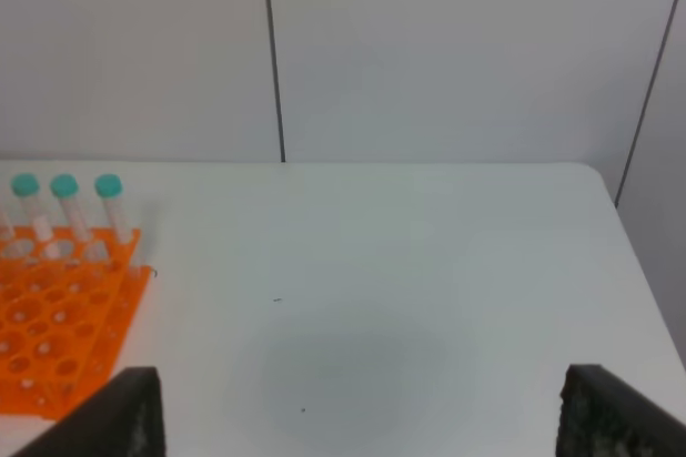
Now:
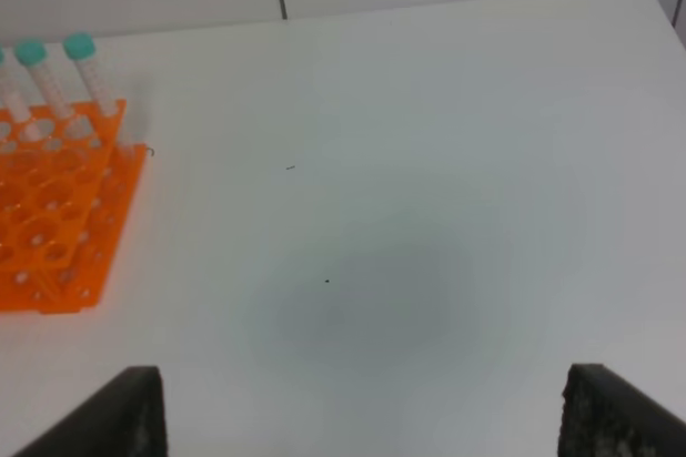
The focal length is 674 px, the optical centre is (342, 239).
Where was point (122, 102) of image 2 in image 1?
[137, 231]
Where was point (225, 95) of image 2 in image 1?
[225, 227]
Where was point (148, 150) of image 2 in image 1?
[152, 271]
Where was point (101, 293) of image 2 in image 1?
hidden
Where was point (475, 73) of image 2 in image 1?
[443, 229]
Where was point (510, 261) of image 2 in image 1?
[462, 404]
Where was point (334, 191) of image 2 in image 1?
[314, 325]
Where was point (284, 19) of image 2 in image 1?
[282, 162]
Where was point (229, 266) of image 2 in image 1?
[215, 387]
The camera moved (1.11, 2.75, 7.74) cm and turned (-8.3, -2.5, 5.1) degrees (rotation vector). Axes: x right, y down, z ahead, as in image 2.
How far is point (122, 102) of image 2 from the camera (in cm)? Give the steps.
Match in image 1: (137, 231)
Lens distortion: small
Corrected for the turn = (137, 231) rotated by (8.3, 2.5, -5.1) degrees = (163, 150)
Parallax in y = 150 − 102 = 48 px
Pixels from centre = 150 − 239 = -89 px
Depth = (focal length × move down − pixels from centre × move ahead) / parallax = (674 × 2.75 − (-89) × 7.74) / 48 = (1853.5 − (-688.86)) / 48 = 2542.36 / 48 = 53.0 cm
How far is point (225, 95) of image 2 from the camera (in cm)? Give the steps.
Match in image 1: (225, 227)
Lens distortion: small
Corrected for the turn = (225, 227) rotated by (8.3, 2.5, -5.1) degrees = (249, 138)
Parallax in y = 138 − 95 = 43 px
Pixels from centre = 138 − 239 = -101 px
Depth = (focal length × move down − pixels from centre × move ahead) / parallax = (674 × 2.75 − (-101) × 7.74) / 43 = (1853.5 − (-781.74)) / 43 = 2635.24 / 43 = 61.3 cm
